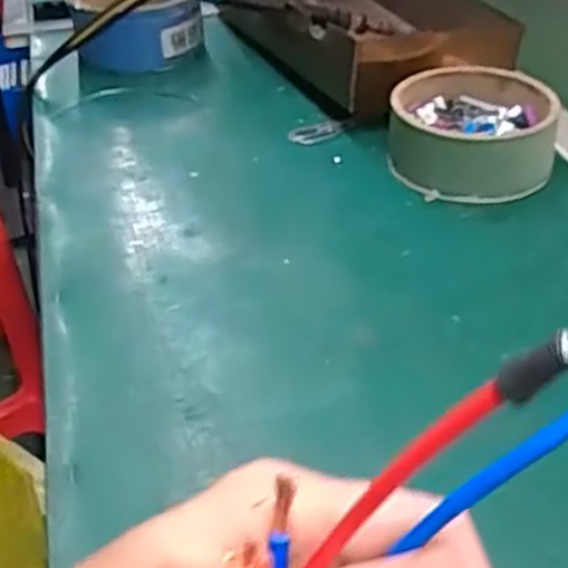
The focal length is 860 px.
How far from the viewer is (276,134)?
2.334 feet

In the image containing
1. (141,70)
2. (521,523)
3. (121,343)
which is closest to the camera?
(521,523)

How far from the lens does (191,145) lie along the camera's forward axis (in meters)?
0.70

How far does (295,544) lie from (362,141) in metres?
0.54

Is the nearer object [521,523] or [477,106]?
[521,523]

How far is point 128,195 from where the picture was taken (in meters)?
0.63

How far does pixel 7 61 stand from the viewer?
8.904 feet

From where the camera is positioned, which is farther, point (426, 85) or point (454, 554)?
point (426, 85)

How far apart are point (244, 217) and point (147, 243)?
2.75 inches

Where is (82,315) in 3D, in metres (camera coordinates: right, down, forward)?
(-0.120, 0.018, 0.519)

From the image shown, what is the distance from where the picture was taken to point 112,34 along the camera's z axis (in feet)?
2.59

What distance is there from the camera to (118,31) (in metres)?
0.79

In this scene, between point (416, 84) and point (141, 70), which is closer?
point (416, 84)

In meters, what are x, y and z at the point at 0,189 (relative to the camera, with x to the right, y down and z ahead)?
(-0.741, -0.249, 2.262)

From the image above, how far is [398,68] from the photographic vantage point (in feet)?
2.27

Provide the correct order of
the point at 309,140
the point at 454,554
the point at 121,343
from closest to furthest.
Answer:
the point at 454,554 → the point at 121,343 → the point at 309,140

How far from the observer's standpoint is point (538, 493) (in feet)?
1.30

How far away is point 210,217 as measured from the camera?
23.70 inches

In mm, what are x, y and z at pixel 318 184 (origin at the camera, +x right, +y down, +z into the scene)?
(26, -75, 645)

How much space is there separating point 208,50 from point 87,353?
17.81 inches

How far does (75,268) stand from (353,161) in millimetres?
234

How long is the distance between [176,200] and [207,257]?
0.282 ft

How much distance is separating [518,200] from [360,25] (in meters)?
0.26
